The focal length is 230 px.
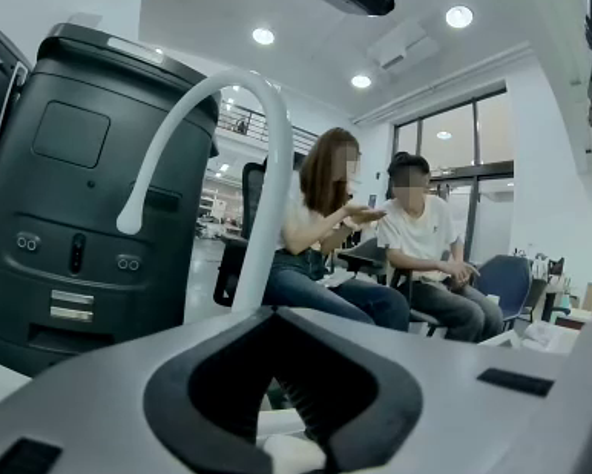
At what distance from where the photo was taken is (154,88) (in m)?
0.399

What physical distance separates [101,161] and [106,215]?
0.116 meters

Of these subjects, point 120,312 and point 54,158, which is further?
point 120,312

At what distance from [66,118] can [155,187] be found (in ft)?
0.819

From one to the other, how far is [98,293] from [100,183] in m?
0.245

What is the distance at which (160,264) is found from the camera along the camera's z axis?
0.495 m

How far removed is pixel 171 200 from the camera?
19.15 inches

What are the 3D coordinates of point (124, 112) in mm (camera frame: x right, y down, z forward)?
(-369, -259, 373)

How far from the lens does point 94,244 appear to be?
1.275 feet

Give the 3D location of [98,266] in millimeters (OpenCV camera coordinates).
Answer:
(-418, 79, 401)

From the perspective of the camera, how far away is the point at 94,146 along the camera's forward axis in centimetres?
34.9

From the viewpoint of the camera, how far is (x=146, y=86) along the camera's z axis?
38.6 centimetres

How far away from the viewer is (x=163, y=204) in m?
0.475

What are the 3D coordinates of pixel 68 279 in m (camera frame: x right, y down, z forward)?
(-0.472, 0.113, 0.361)

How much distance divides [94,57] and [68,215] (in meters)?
0.352

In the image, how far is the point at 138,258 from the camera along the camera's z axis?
457mm

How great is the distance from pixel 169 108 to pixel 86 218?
31.2cm

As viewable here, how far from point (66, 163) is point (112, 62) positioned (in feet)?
0.804

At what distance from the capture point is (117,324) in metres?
0.443
